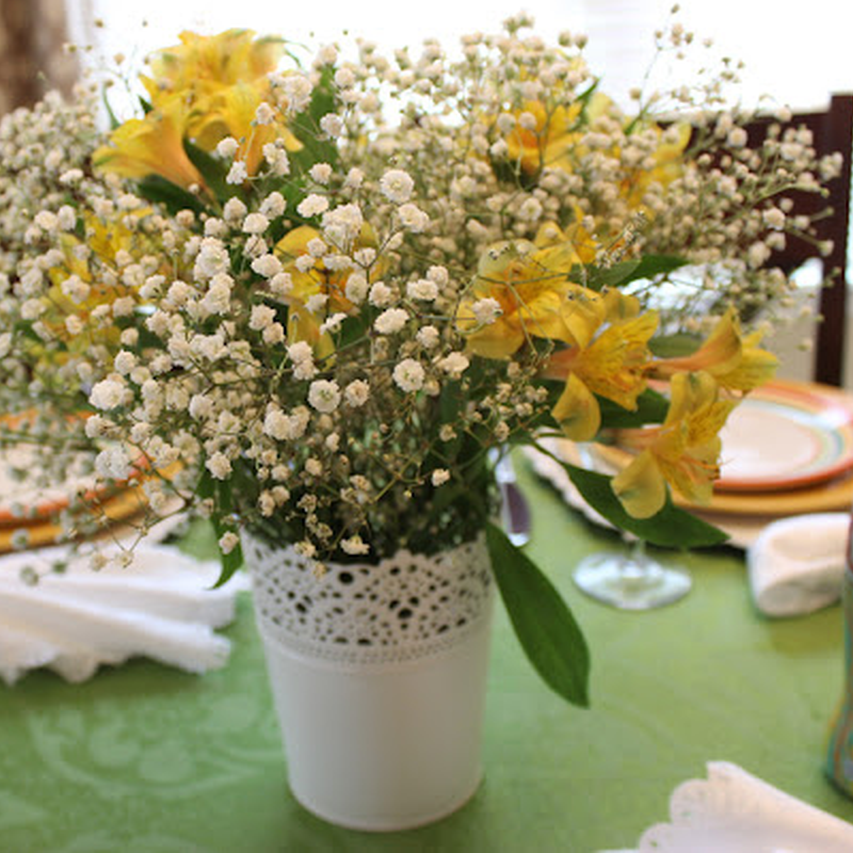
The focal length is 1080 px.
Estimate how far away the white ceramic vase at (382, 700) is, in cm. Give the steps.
Edge pixels: (400, 551), (400, 831)
True size ≈ 14.8 cm
Size in pixels = 831 − 551 = 280 px
Distance = focal length × true size / size in pixels = 1080 × 14.8 / 280 = 57.1 cm
